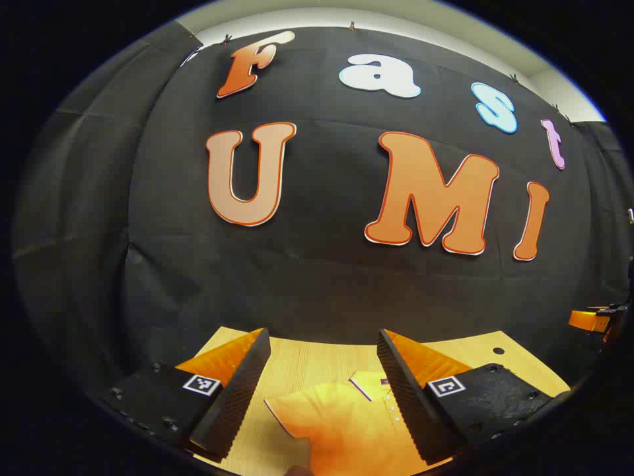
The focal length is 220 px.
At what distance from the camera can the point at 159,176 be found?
499 mm

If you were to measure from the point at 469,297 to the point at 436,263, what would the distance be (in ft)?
0.674

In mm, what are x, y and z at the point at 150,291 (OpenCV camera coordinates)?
(-548, 191, 508)

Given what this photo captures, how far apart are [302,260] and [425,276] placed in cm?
33.0

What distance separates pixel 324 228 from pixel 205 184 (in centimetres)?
39.0

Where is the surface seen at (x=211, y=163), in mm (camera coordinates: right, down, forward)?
(-314, -250, 533)

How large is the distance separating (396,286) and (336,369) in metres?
0.305

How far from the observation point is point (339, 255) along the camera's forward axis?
0.521 metres

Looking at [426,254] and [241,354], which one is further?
[426,254]

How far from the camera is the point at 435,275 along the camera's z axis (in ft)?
1.626

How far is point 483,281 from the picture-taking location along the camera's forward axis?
0.483 meters

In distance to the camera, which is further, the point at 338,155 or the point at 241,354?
the point at 338,155

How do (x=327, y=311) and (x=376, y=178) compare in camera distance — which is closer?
(x=376, y=178)

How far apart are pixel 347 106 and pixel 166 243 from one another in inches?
26.38

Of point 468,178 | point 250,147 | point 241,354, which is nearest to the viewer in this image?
point 241,354

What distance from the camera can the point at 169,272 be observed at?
0.536 m

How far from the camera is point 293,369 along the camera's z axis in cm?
44.9

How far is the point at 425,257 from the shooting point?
487 mm

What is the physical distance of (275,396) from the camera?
1.108 feet

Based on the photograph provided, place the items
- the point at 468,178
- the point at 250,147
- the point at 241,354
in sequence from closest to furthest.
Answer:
the point at 241,354 → the point at 468,178 → the point at 250,147

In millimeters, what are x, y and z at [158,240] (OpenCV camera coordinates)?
(-489, 3, 519)

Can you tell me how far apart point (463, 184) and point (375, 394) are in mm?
621

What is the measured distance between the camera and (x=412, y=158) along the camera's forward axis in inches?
17.05
